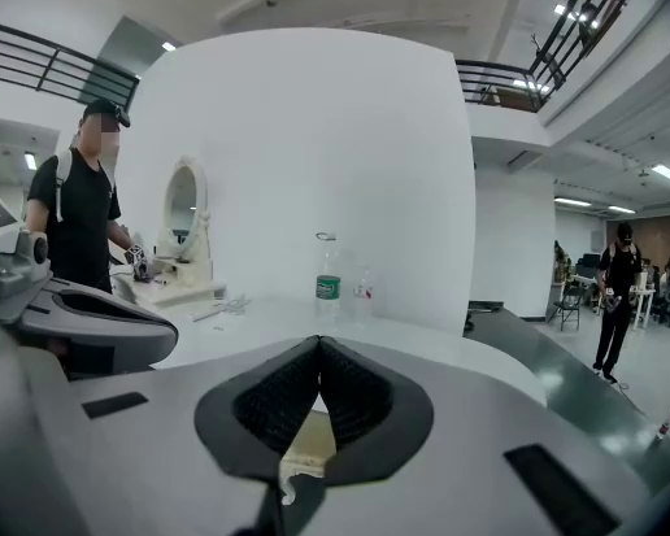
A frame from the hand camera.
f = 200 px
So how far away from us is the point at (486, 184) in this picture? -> I'd say 264.4 cm.
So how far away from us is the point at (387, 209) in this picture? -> I'd say 69.9 cm.
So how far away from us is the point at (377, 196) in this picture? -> I'd say 70.1 cm.
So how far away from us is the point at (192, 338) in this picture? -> I'd say 48.6 cm.
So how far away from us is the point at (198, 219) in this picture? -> I'd say 102.6 cm.
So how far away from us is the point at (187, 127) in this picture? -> I'd say 98.2 cm.
